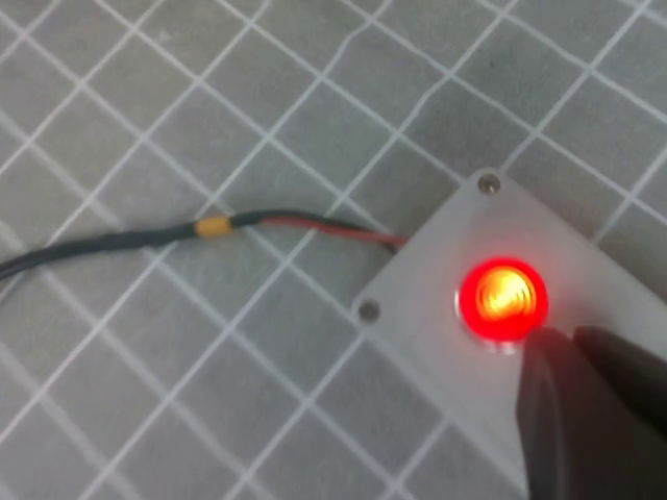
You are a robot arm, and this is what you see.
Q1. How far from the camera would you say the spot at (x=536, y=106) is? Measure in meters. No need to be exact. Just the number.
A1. 0.30

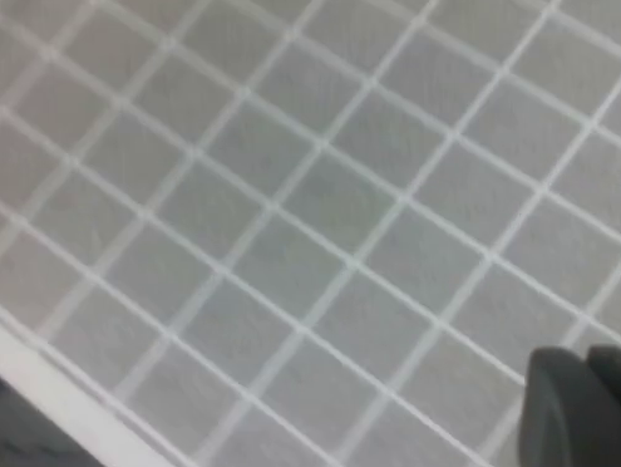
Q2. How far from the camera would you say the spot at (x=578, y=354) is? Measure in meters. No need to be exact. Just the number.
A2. 0.33

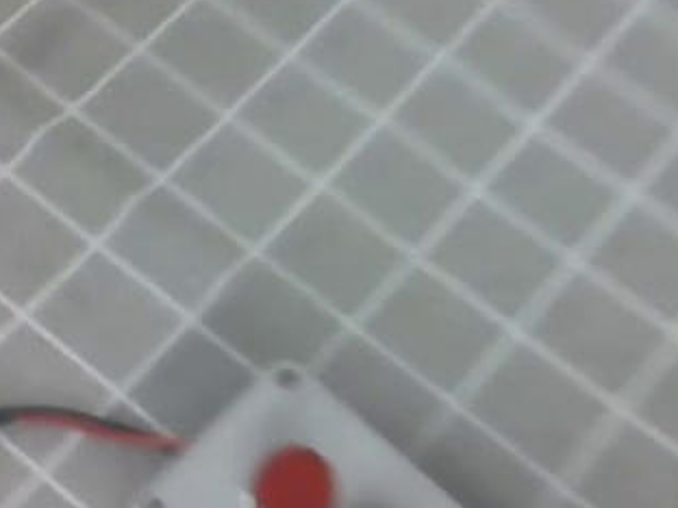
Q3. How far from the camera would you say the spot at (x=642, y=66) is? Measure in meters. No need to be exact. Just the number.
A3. 0.56

